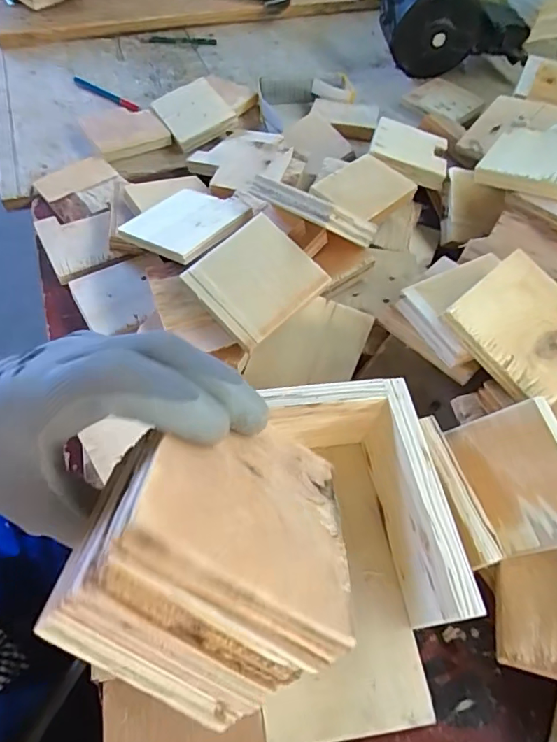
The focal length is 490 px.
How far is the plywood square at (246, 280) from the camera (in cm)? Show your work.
Endpoints: (213, 316), (298, 245)
Actual size: about 9.0 cm
Size in pixels = sqrt((298 - 213)^2 + (316 - 245)^2) = 111 px
Distance = focal length * actual size / size in pixels = 490 * 9.0 / 111 = 39.7 cm
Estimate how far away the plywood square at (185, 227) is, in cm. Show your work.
Endpoints: (118, 234), (252, 212)
Actual size: about 12.4 cm
Size in pixels = sqrt((252 - 118)^2 + (234 - 212)^2) = 136 px
Distance = focal length * actual size / size in pixels = 490 * 12.4 / 136 = 44.7 cm
